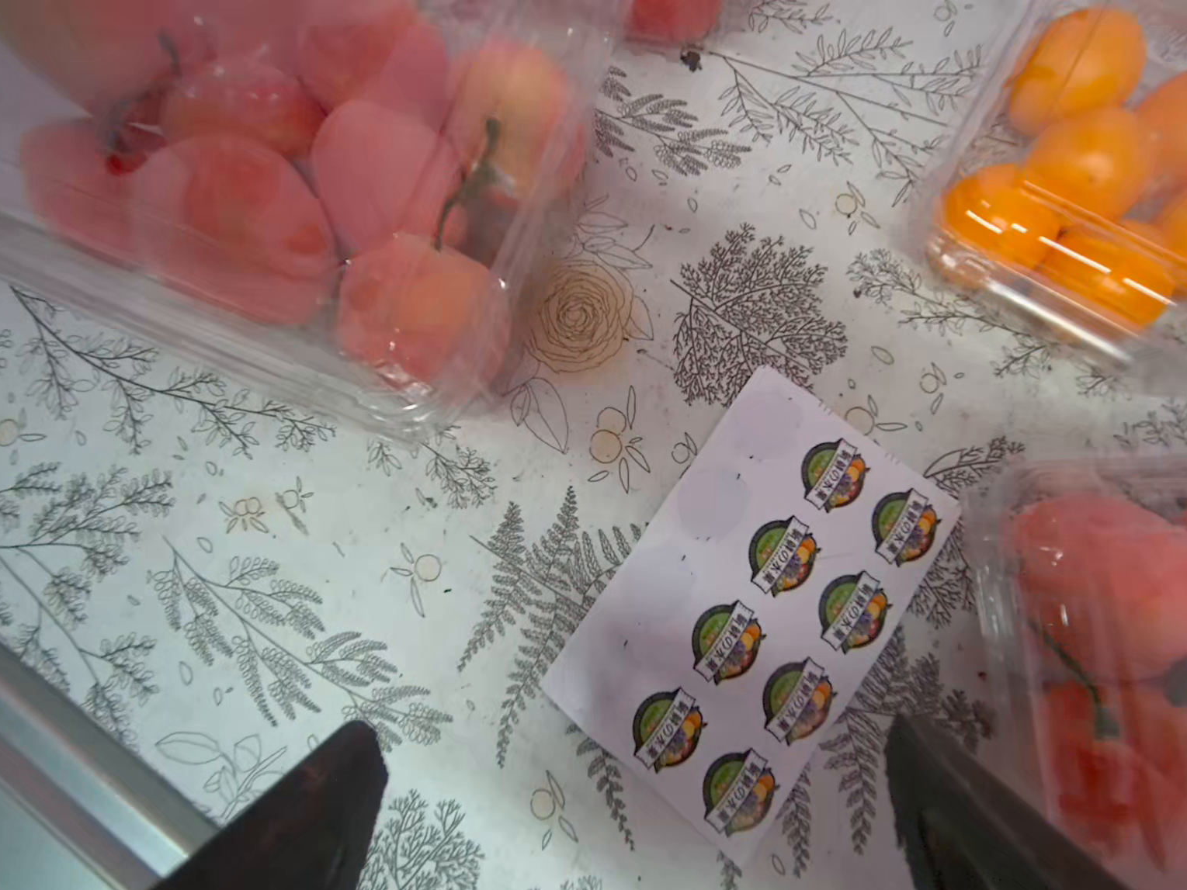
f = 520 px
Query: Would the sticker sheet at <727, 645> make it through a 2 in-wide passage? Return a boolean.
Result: false
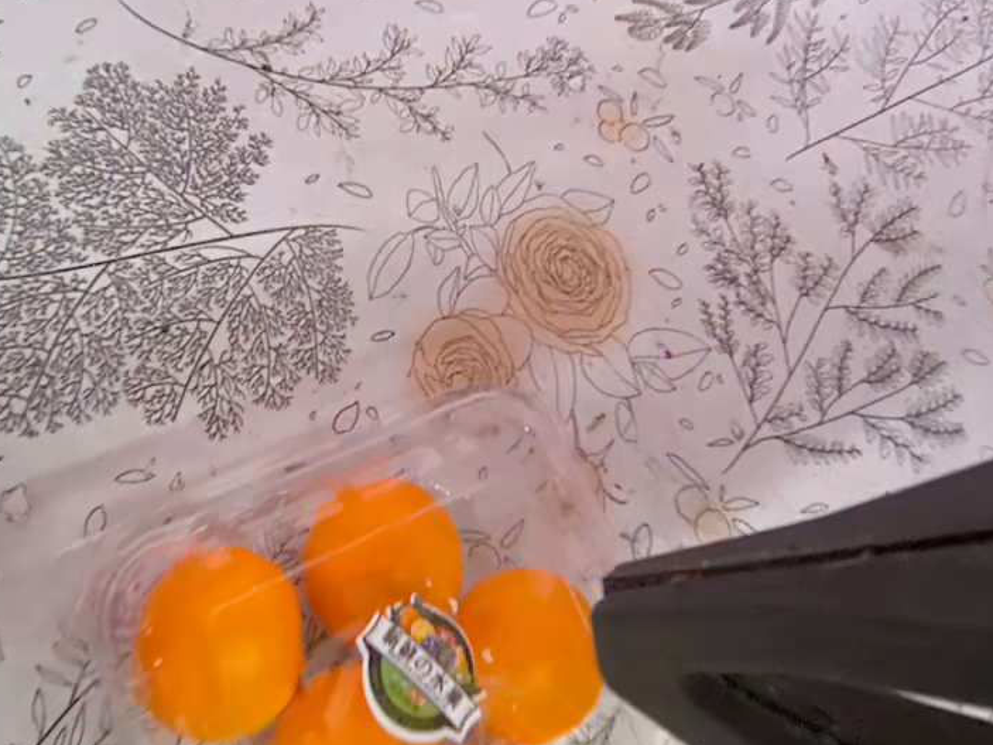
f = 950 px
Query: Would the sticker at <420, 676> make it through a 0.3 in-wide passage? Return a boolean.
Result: false
